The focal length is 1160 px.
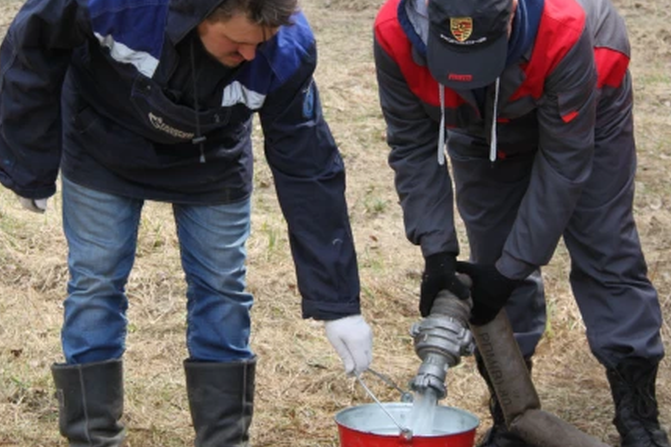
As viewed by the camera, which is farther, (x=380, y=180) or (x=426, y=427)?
(x=380, y=180)

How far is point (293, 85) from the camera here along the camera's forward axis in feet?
10.2

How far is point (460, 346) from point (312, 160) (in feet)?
2.14

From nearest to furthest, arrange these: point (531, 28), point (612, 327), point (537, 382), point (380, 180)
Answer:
point (531, 28), point (612, 327), point (537, 382), point (380, 180)

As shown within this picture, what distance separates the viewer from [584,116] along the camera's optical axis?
310 centimetres

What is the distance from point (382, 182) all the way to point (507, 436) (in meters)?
3.60

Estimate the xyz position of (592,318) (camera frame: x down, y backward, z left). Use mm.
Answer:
(297, -3634, -805)

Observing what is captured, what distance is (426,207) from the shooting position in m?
3.36

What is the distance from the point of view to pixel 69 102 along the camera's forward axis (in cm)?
324

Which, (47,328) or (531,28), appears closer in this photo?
(531,28)

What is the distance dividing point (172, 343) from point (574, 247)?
1.92m

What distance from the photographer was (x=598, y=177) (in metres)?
3.44

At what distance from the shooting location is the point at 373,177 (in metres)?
7.30

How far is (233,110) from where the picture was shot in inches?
123

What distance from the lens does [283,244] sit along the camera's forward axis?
595cm

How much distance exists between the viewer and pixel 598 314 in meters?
3.61

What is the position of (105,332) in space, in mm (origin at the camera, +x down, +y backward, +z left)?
(320, -3402, 678)

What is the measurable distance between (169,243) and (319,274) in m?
2.72

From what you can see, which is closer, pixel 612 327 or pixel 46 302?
pixel 612 327

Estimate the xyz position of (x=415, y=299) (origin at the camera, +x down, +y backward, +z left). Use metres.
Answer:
(0.35, -5.35, -0.37)

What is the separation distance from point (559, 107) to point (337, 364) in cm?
194

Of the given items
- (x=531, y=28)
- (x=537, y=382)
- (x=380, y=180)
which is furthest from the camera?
(x=380, y=180)

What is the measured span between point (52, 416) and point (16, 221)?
1.89 meters
